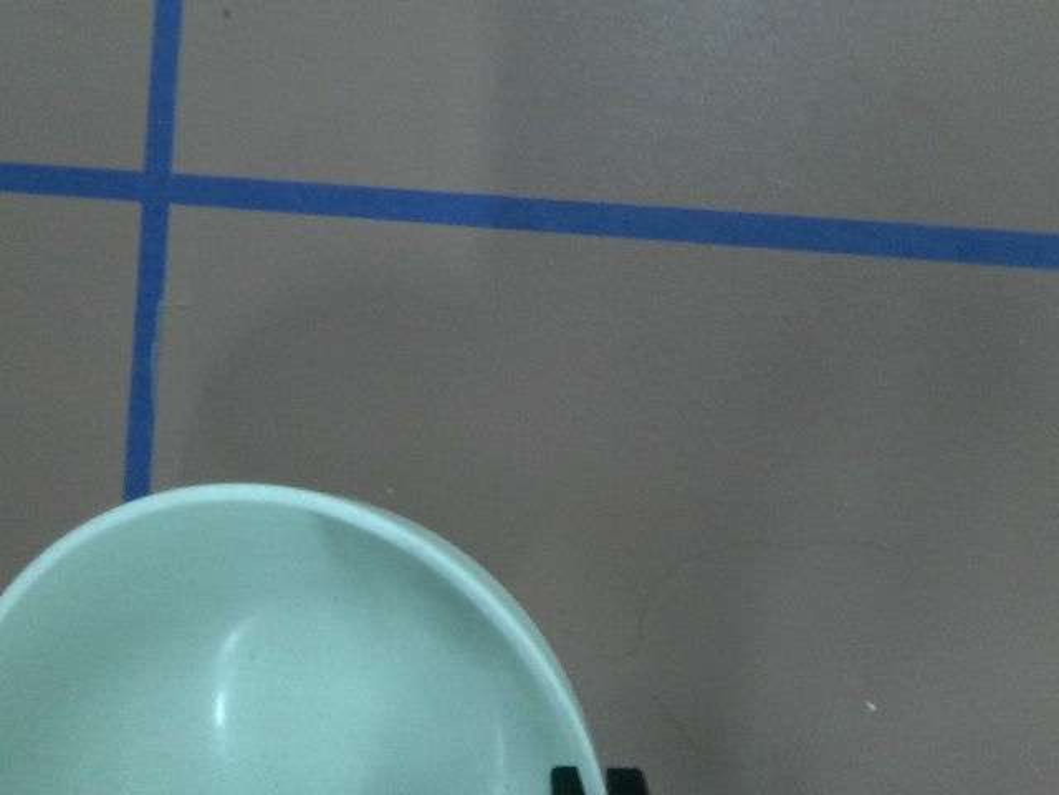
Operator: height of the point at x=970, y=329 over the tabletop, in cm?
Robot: Approx. 0.0 cm
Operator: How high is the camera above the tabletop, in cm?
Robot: Approx. 25.2 cm
